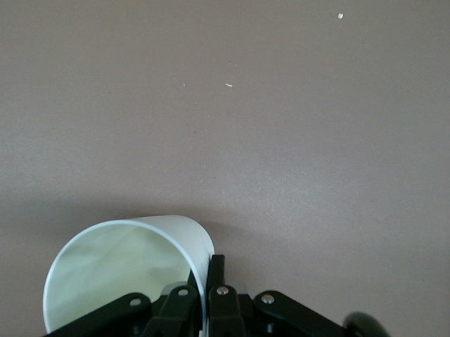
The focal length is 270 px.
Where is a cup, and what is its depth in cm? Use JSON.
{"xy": [119, 258], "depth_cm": 19.3}
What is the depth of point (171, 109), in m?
0.23
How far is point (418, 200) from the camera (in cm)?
22.9
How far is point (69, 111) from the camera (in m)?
0.23
